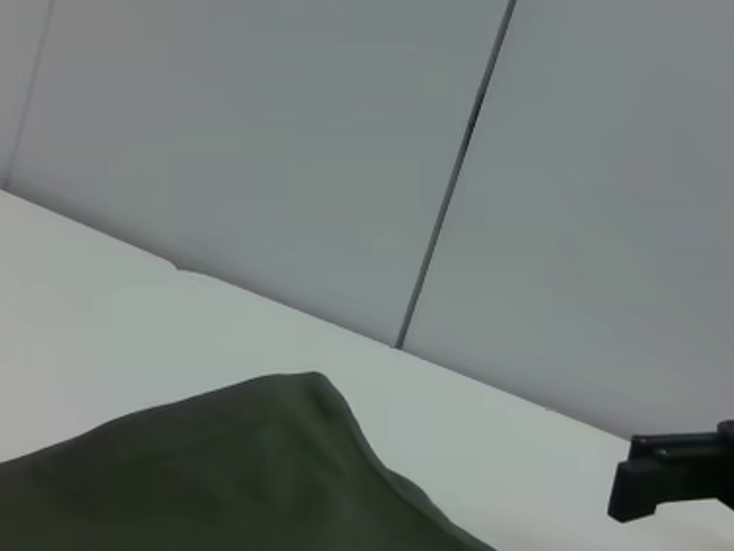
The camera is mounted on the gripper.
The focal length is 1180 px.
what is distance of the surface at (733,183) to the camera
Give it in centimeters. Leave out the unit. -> 82.5
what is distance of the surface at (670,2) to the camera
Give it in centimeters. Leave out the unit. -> 82.5
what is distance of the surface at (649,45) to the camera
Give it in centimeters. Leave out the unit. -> 83.2
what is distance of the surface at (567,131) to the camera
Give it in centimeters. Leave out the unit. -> 85.5
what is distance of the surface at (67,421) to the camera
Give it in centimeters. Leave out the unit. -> 55.0
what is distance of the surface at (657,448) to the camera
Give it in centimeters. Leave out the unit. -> 49.7
